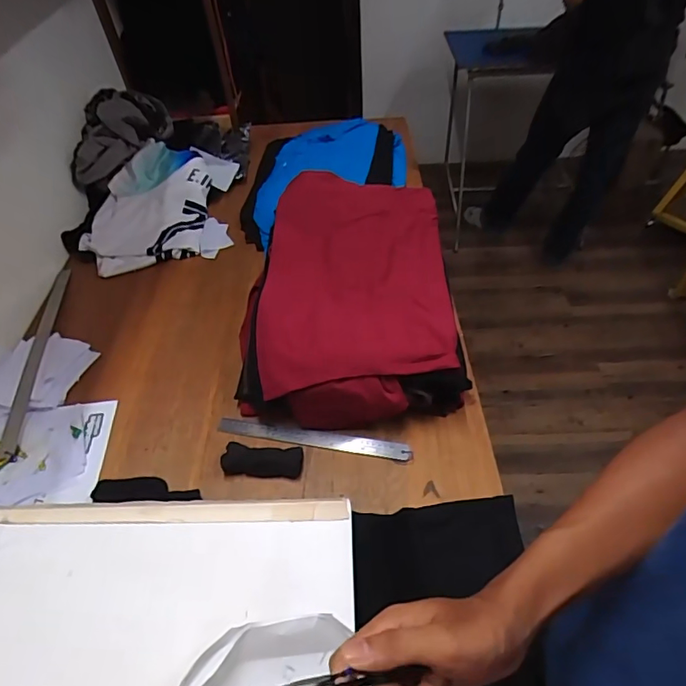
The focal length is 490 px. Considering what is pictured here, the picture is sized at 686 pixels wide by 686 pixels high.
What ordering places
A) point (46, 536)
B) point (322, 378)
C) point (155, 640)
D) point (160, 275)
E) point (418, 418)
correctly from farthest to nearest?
point (160, 275) > point (418, 418) > point (322, 378) > point (46, 536) > point (155, 640)

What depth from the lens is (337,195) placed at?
100.0cm

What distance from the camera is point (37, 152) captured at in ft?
3.922

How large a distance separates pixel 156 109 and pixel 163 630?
1.267 m

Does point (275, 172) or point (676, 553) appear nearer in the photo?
point (676, 553)

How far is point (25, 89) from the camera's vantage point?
3.762 ft

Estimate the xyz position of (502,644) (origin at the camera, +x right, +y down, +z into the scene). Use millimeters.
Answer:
(102, 193, 311)

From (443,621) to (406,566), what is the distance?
39.8 cm

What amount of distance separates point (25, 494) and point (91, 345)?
0.986 ft

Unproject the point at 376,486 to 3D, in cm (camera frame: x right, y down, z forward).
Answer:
(5.2, 22.4, 75.8)

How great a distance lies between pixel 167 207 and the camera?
1.221 m

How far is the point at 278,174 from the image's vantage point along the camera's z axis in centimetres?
128.0

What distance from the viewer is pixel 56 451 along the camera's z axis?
0.806m

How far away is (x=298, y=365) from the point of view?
765 millimetres

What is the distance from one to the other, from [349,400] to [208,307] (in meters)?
0.443

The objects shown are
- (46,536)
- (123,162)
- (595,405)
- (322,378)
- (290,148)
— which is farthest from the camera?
(595,405)

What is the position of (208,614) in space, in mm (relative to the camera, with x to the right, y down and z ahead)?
(-136, 275, 493)

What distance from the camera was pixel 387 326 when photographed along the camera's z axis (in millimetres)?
847

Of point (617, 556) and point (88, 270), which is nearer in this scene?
point (617, 556)

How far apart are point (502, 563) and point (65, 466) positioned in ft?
2.277

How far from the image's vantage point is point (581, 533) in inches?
14.50

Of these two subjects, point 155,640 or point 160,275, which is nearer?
point 155,640

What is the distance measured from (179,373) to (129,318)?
0.195 meters
